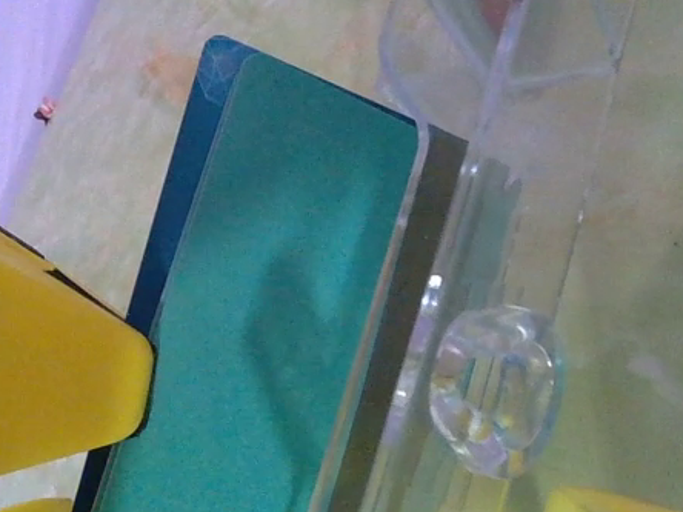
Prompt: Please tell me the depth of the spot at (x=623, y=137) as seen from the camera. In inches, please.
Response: 6.3 in

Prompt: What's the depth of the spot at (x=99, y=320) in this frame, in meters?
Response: 0.080 m

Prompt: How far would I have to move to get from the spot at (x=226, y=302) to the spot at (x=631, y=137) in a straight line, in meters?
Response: 0.118 m

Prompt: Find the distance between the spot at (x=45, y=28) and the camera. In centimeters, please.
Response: 66.0 cm

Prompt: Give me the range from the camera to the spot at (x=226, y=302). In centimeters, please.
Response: 9.3 cm

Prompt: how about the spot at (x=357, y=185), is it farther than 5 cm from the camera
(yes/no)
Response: yes

